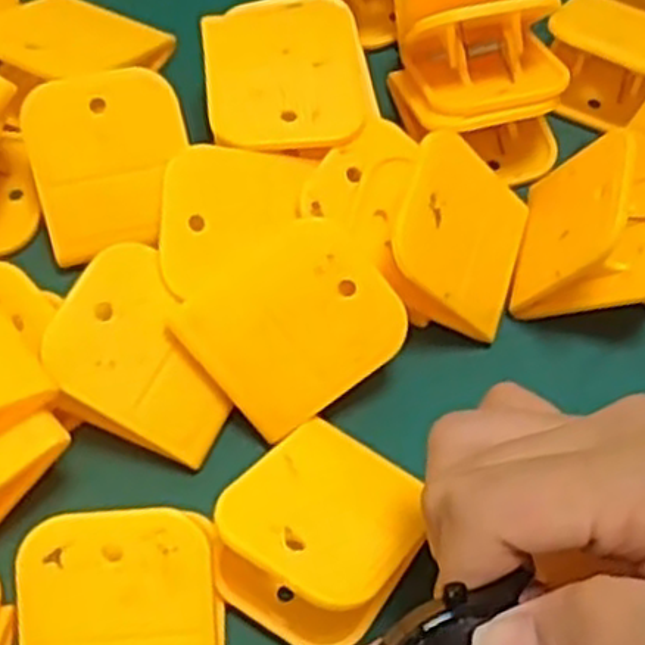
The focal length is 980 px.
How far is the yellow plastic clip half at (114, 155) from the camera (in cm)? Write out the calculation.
Opposite edges: (100, 71), (145, 244)
Actual size ≈ 5.6 cm
Size in pixels = sqrt((145 - 100)^2 + (244 - 71)^2) = 179 px
Distance = focal length * actual size / size in pixels = 980 * 5.6 / 179 = 30.7 cm
